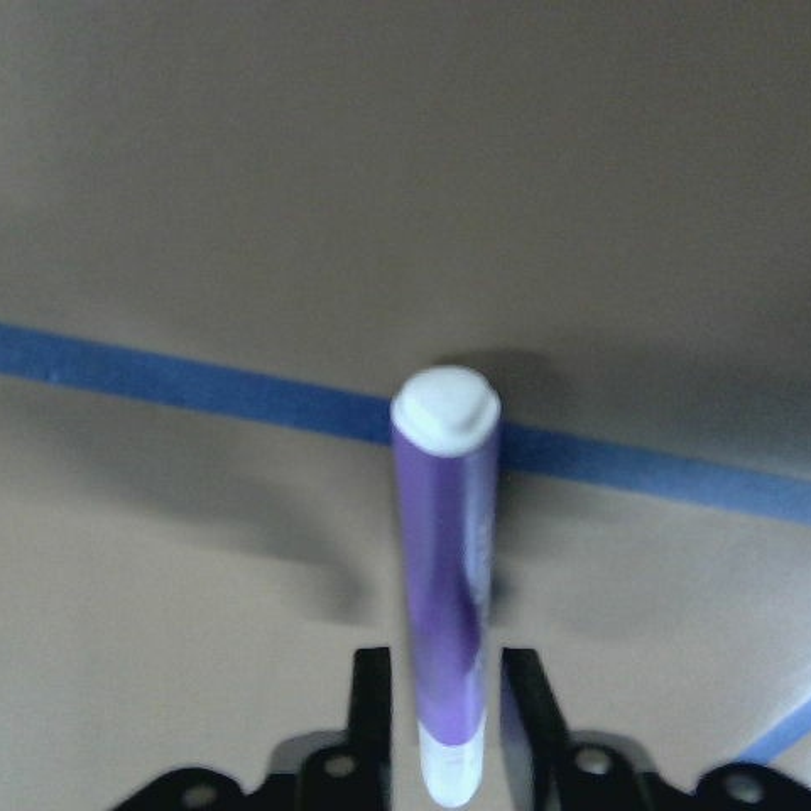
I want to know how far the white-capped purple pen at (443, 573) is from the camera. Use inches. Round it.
5
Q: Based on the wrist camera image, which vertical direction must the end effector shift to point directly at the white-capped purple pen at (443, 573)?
up
